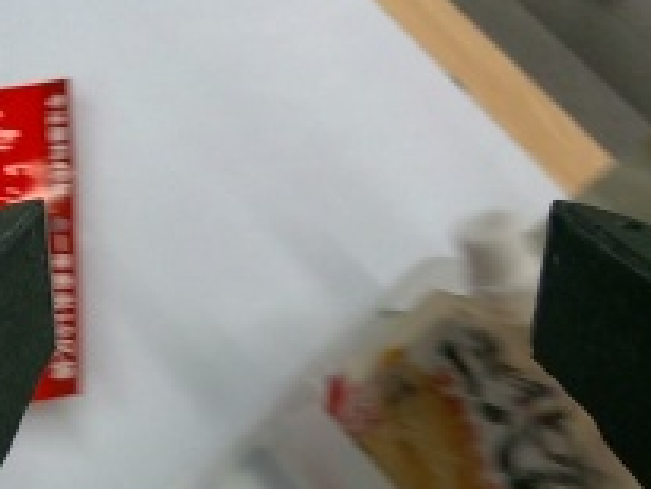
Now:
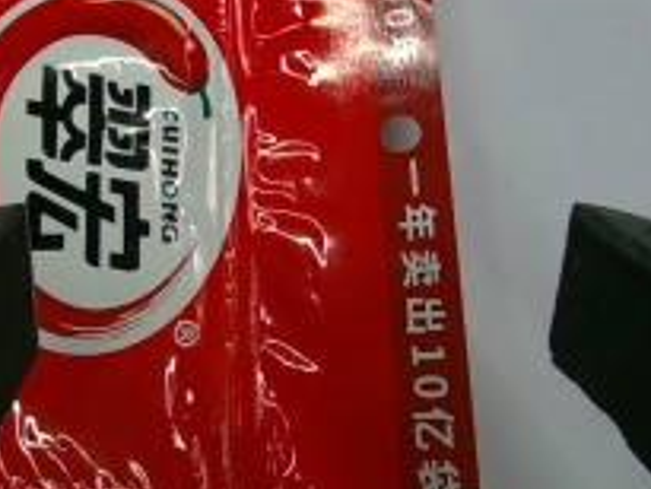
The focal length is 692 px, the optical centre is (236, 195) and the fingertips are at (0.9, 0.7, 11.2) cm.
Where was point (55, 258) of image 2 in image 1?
out of view
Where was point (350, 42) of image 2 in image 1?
[36, 185]
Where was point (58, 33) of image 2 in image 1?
out of view
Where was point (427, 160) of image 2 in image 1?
[68, 236]
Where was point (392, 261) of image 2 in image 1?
[50, 279]
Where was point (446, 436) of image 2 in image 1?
[70, 349]
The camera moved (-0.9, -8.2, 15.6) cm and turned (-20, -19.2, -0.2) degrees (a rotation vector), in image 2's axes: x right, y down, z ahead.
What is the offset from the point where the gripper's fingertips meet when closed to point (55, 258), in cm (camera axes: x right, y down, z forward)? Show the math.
In image 1: out of view, so can't triangulate
Estimated depth ≈ 14.6 cm
Right of the camera = (x - centre x) * depth / focal length = (55 - 236) * 14.6 / 692 = -3.8 cm
Down from the camera = (y - centre y) * depth / focal length = (258 - 195) * 14.6 / 692 = 1.3 cm
Offset = (right, down, depth) - fingertips = (-3.8, 1.3, 14.6) - (0.9, 0.7, 11.2) = (-4.7, 0.6, 3.4) cm
Between the fingers? no
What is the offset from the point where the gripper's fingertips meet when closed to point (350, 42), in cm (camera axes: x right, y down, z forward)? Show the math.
In image 1: (36, 185)
Lens distortion: small
Without the rotation = (36, 185) rotated by (20, 19.2, 0.2) degrees = (271, -65)
Disparity in y = -65 - 42 = -107 px
Pixels from centre = -65 - 195 = -260 px
Depth = (focal length * move down - pixels from centre * move ahead) / disparity = (692 * (-8.2) - (-260) * 15.6) / (-107) = (-5674.4 - (-4056)) / (-107) = -1618.4 / (-107) = 15.1 cm
Right of the camera = (x - centre x) * depth / focal length = (350 - 236) * 15.1 / 692 = 2.5 cm
Down from the camera = (y - centre y) * depth / focal length = (42 - 195) * 15.1 / 692 = -3.3 cm
Offset = (right, down, depth) - fingertips = (2.5, -3.3, 15.1) - (0.9, 0.7, 11.2) = (1.6, -4.0, 3.9) cm
Between the fingers? no
